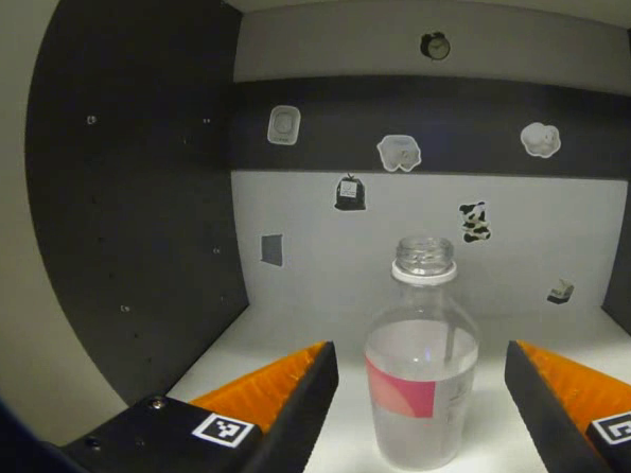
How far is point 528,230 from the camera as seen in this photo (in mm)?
329

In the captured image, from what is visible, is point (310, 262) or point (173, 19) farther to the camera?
point (310, 262)

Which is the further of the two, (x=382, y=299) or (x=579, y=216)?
(x=382, y=299)

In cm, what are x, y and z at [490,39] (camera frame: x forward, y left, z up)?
(27.0, -17.3, 24.3)

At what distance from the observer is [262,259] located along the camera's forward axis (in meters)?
0.456

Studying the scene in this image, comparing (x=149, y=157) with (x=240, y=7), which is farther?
(x=240, y=7)

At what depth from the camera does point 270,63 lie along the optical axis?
0.366 metres

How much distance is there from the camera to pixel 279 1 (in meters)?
0.319

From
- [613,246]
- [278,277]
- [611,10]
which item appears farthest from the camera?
[278,277]

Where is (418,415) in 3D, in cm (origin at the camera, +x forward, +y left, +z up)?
(15.8, -4.7, -11.4)

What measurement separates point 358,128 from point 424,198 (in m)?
0.116

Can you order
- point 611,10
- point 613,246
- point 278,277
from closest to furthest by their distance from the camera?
point 611,10
point 613,246
point 278,277

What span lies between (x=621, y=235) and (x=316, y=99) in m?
0.418

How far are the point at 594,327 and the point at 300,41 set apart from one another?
53.9cm

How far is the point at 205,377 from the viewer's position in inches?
12.55

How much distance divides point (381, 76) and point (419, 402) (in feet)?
1.133

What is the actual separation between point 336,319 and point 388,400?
0.273 m

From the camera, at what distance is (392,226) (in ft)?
1.253

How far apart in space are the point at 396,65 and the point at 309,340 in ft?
1.216

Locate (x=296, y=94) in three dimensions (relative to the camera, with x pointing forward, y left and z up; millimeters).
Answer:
(367, 31, 184)

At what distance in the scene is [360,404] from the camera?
27.0 cm

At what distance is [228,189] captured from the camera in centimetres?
42.8

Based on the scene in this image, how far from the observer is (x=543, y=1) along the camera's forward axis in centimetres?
21.3
